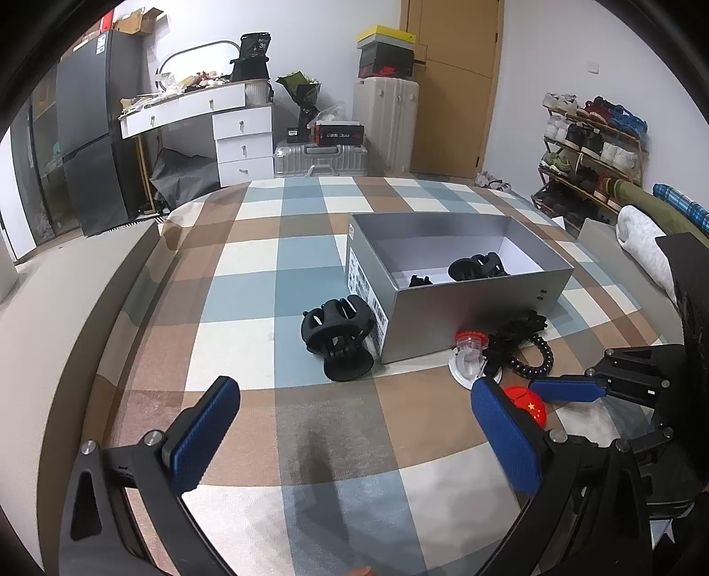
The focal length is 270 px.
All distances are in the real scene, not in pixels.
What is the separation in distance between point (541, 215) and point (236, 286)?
1.943 feet

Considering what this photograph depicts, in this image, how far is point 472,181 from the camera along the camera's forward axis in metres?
2.03

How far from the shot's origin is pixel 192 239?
0.29 m

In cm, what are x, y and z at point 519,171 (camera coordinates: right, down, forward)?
(127.4, -101.6, 165.4)

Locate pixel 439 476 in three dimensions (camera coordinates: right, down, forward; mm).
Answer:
(47, 96, 123)

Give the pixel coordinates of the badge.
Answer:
(529, 406)

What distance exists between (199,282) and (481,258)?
26.5 centimetres

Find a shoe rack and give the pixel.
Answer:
(600, 159)

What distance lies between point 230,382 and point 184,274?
0.644 feet

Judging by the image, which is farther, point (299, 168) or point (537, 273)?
point (299, 168)

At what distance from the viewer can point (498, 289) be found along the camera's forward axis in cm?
16.4

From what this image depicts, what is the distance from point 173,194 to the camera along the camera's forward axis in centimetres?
131.8

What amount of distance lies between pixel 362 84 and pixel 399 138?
447mm

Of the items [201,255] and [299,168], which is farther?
[299,168]

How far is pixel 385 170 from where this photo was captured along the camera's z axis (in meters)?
1.49

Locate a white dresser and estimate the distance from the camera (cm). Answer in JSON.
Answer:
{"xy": [238, 133], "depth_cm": 119.2}

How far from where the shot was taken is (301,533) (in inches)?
3.79

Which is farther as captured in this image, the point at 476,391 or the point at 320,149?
the point at 320,149

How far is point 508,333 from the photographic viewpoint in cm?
17.8

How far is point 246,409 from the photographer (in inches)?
5.80
